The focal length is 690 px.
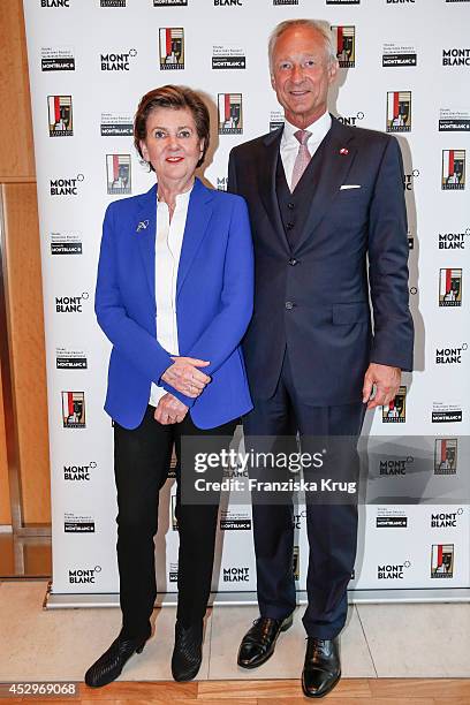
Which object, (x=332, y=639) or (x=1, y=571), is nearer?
(x=332, y=639)

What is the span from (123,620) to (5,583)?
90 centimetres

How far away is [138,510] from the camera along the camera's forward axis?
2039 mm

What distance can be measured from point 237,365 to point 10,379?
4.98ft

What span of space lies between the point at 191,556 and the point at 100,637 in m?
0.67

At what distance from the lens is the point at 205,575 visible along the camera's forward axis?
6.89ft

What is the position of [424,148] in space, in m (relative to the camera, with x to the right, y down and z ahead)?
(0.68, -0.73, 2.46)

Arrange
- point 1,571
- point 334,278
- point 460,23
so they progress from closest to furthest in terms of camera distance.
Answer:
point 334,278 → point 460,23 → point 1,571

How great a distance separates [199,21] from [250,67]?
0.77 ft

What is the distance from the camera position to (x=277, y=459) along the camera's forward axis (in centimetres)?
218

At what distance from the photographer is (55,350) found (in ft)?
8.46

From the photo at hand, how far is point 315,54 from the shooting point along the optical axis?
6.29 ft

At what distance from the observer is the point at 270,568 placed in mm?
2260

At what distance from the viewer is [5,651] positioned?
237 cm

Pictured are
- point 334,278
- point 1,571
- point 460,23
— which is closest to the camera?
point 334,278

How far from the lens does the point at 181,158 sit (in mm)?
1905

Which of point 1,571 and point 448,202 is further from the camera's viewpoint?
point 1,571

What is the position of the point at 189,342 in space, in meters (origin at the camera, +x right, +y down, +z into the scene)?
(-0.13, -0.03, 1.94)

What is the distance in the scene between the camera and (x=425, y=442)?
2.63 m

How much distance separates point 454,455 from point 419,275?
71 cm

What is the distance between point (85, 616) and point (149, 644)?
1.11 ft

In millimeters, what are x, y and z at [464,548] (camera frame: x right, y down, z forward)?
(903, 772, 2703)
